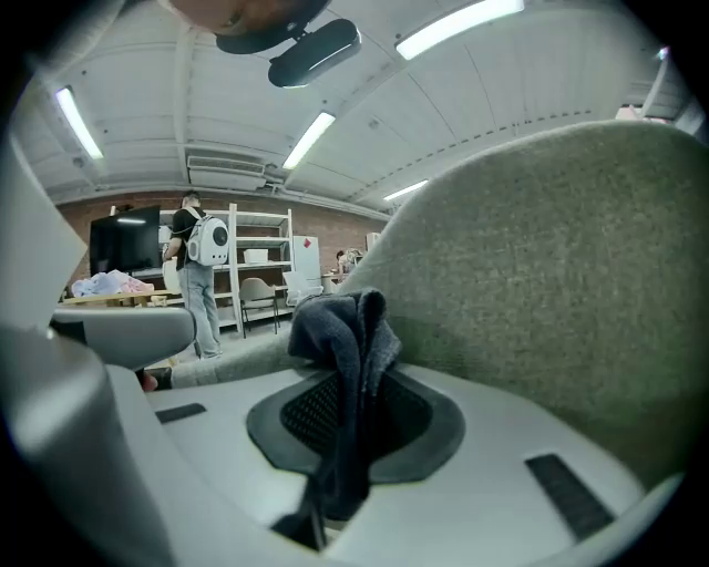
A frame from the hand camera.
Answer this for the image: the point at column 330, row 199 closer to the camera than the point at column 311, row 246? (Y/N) N
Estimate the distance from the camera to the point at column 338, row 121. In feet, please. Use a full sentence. The z-distance from the camera to the point at column 338, row 121 is 6.2 feet.
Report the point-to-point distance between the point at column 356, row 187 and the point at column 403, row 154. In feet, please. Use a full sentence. The real-world distance between the point at column 356, row 187 and the point at column 403, row 154 is approximately 5.2 feet.
